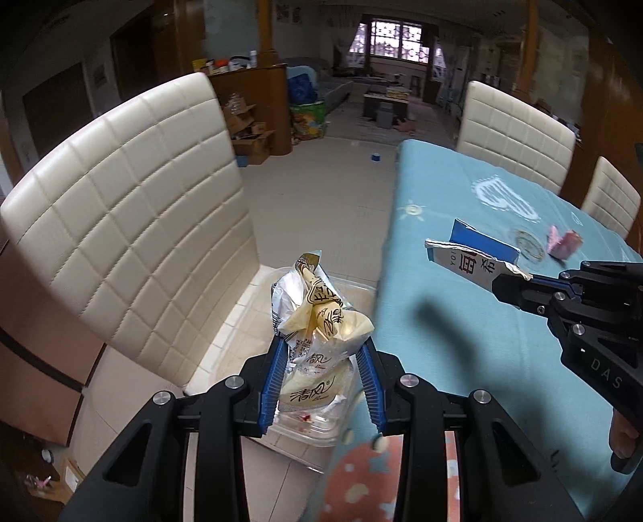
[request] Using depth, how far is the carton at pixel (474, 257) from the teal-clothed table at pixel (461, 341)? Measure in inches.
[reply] My estimate is 4.1 inches.
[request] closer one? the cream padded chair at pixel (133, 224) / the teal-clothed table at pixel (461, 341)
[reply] The teal-clothed table is closest.
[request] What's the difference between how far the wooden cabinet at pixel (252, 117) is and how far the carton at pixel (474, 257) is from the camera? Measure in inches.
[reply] The gap is 65.2 inches.
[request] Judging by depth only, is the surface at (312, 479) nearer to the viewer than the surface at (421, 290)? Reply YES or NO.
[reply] NO
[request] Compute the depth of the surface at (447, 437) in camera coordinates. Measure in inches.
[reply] Around 5.3 inches.
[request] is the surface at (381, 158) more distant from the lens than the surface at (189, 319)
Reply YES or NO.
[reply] YES
